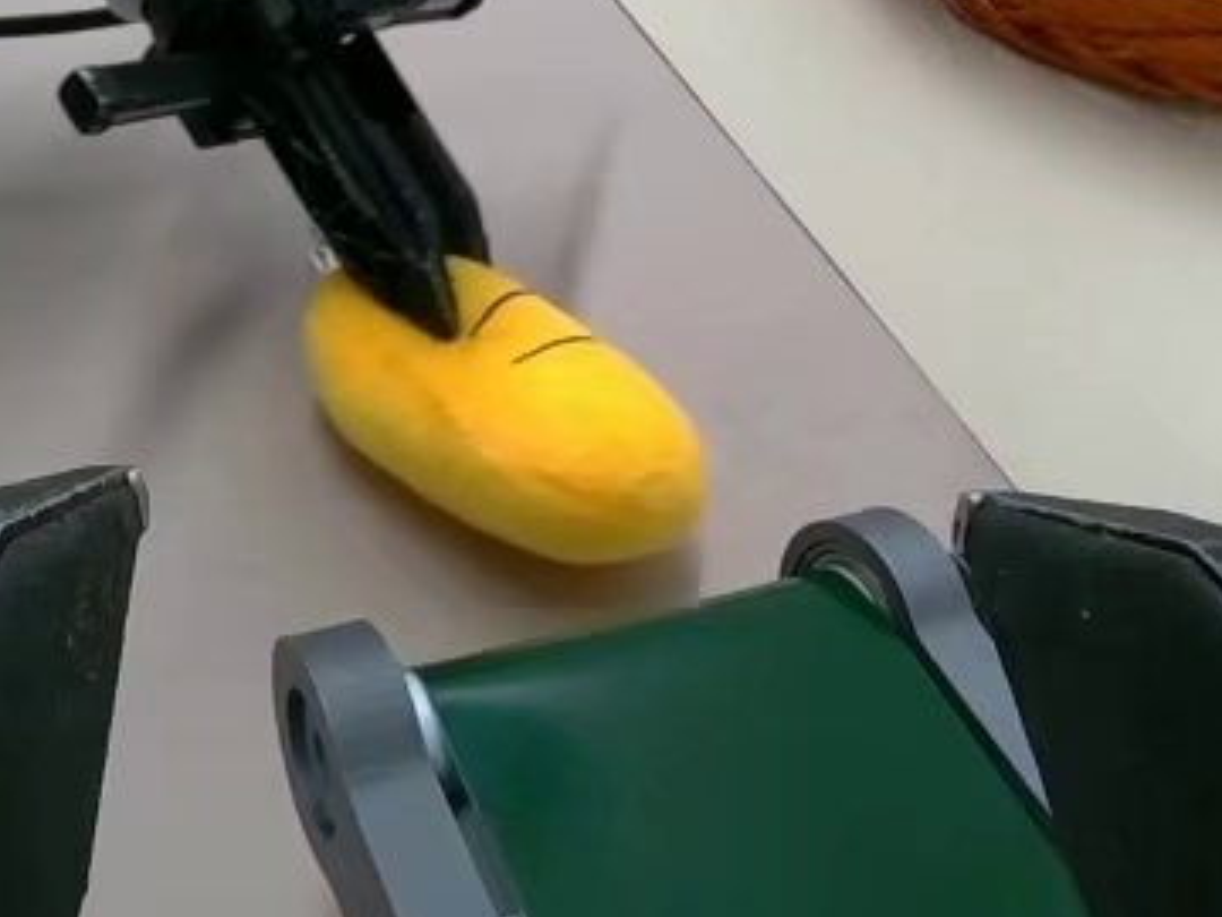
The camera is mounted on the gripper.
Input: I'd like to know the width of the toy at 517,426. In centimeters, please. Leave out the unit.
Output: 5.1
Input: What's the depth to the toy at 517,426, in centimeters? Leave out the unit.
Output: 27.3
